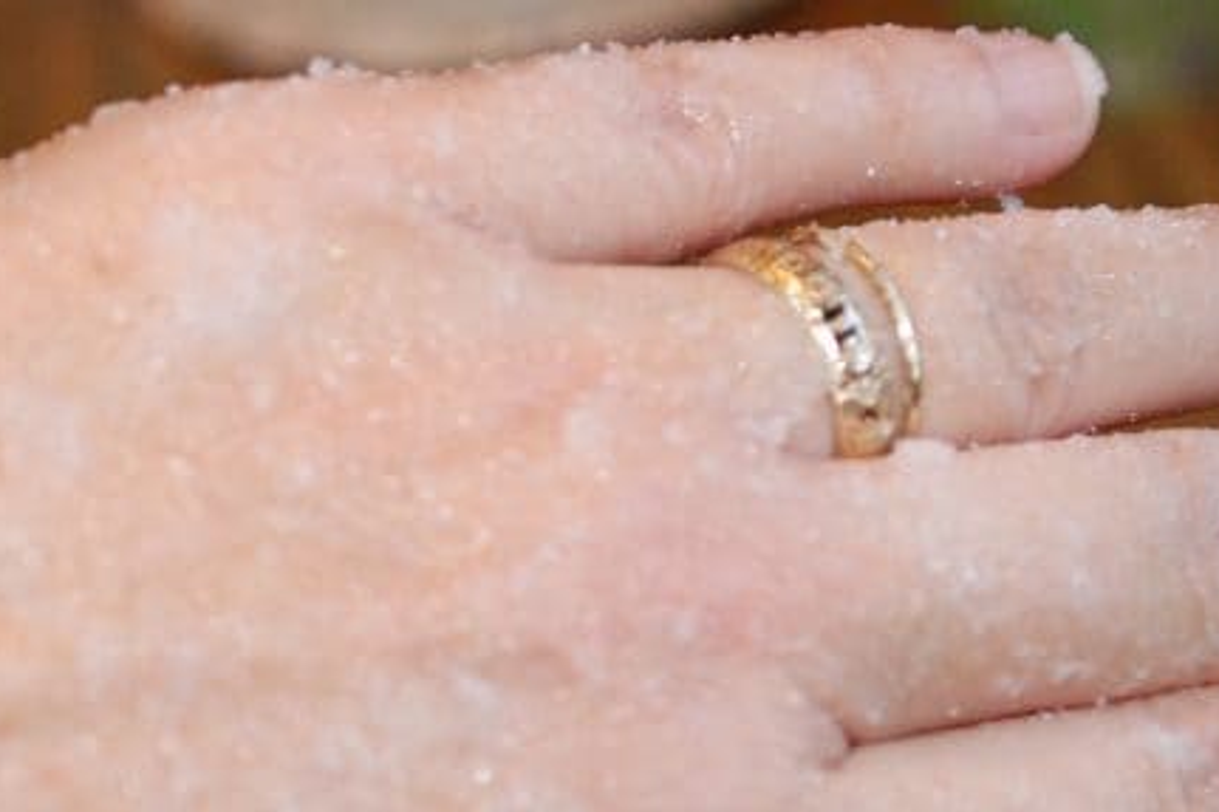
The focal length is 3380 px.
Prompt: How much is the width of the gold ring at <844, 329>?
Response: 0.8 cm

Prompt: From where this photo was taken, how far away is the gold ring at <844, 329>?
Response: 26.2 cm

